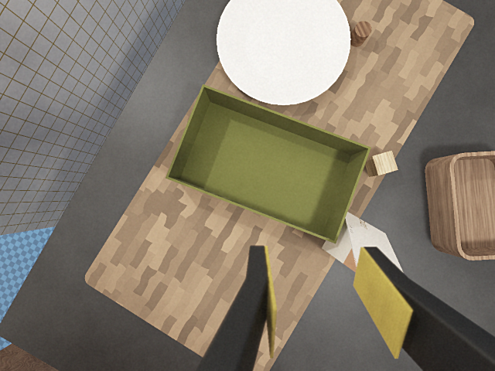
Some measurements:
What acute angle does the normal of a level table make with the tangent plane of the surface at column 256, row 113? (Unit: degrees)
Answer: 0 deg.
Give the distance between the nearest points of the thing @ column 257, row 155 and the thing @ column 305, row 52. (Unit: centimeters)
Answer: 2.0 cm.
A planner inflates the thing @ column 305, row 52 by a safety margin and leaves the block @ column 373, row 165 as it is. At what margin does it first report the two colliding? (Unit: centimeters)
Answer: 12.1 cm.
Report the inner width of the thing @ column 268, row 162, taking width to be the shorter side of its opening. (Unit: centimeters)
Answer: 13.4 cm.
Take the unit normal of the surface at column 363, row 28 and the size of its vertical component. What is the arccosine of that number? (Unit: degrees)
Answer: 0 deg.
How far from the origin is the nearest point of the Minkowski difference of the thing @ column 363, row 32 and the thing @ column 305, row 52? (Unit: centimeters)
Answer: 0.7 cm.
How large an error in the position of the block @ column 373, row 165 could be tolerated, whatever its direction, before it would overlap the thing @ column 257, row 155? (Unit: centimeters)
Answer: 1.7 cm.
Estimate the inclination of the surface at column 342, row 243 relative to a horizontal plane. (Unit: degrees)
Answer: 90 deg.
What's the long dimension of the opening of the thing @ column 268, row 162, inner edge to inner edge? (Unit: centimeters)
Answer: 24.1 cm.
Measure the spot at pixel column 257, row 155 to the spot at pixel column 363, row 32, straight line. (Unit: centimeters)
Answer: 24.7 cm.
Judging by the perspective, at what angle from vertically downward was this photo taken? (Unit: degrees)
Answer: 2 deg.
